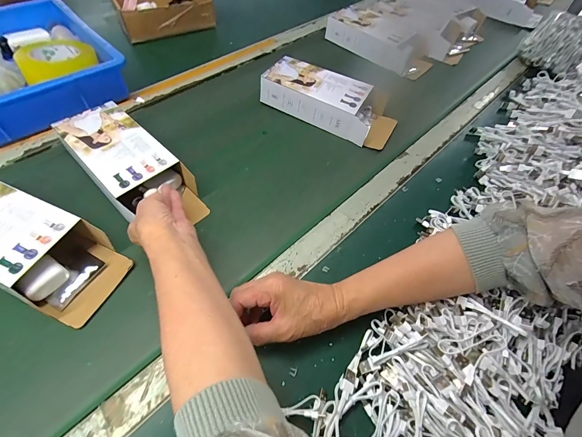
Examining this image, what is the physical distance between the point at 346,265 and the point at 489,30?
84.0 centimetres

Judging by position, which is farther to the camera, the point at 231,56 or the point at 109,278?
the point at 231,56

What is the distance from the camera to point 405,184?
48.5 cm

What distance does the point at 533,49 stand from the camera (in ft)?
2.23

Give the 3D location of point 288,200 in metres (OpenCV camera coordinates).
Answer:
(-0.004, -0.028, 0.474)

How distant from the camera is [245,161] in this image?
0.51 metres

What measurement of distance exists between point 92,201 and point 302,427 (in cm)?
41.1

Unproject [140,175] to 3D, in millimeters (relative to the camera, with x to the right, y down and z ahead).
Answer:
(-204, -58, 410)

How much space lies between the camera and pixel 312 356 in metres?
0.34

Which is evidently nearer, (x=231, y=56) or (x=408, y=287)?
(x=408, y=287)

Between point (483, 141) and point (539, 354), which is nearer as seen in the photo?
point (539, 354)

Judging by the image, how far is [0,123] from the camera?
0.46 meters

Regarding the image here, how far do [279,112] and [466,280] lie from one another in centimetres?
43.2

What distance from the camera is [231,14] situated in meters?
1.34

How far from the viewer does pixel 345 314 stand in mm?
318

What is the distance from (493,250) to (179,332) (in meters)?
0.30

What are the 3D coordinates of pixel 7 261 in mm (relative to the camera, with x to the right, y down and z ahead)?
(-310, 47, 332)

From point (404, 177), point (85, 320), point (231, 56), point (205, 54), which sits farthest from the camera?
point (205, 54)

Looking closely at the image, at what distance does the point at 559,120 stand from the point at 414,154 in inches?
8.32

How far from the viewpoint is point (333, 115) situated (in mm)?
531

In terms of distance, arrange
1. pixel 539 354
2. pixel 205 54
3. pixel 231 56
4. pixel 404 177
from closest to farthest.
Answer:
pixel 539 354 → pixel 404 177 → pixel 231 56 → pixel 205 54

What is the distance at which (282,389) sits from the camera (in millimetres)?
313

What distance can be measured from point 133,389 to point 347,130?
481 millimetres
